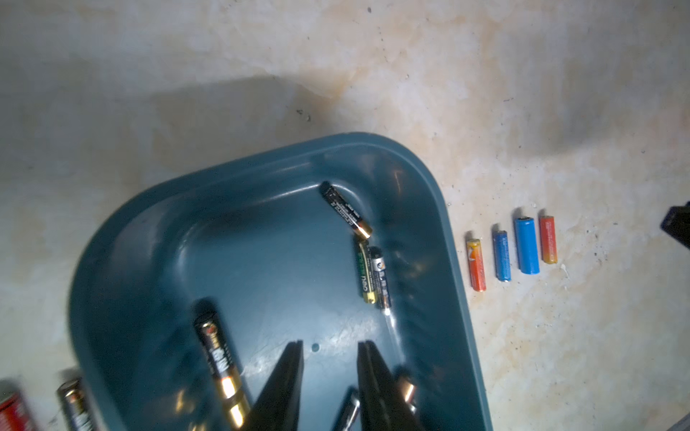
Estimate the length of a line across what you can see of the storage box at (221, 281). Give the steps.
Real span ≈ 15.9 cm
Endpoints: (72, 281), (462, 281)
Apparent span = 462 - 72 = 390 px
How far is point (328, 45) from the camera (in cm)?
16.8
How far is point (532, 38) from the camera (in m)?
0.220
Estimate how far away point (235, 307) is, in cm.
15.4
